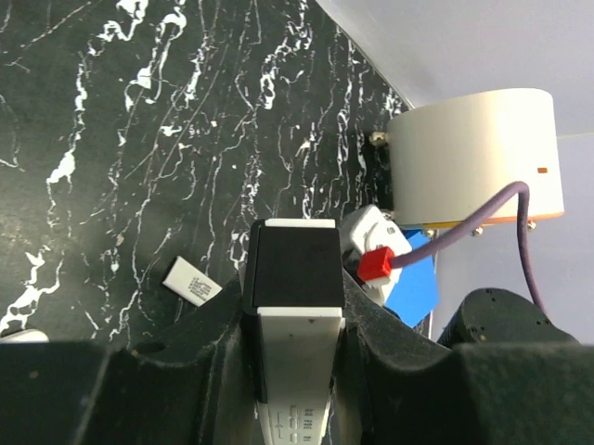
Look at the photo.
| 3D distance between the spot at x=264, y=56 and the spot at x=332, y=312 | 0.442 m |
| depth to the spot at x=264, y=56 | 0.473 m |
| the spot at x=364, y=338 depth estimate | 0.081 m |
